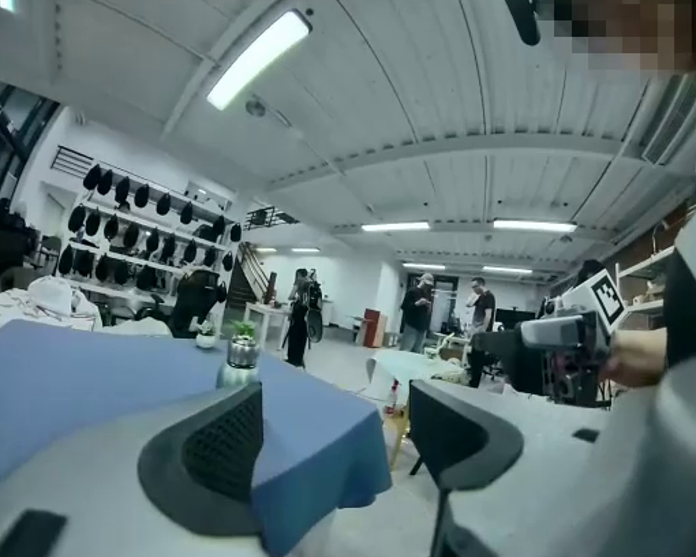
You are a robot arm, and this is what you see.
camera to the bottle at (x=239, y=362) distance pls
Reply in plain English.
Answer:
The bottle at (x=239, y=362) sits 27.6 cm from the camera.
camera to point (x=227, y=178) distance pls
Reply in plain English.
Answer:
Point (x=227, y=178) sits 281.4 cm from the camera.
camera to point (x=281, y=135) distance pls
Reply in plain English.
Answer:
Point (x=281, y=135) sits 222.0 cm from the camera.
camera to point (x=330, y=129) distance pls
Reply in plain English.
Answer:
Point (x=330, y=129) sits 204.4 cm from the camera.
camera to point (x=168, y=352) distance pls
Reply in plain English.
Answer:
Point (x=168, y=352) sits 42.7 cm from the camera.
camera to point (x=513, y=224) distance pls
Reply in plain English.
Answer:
Point (x=513, y=224) sits 244.9 cm from the camera.
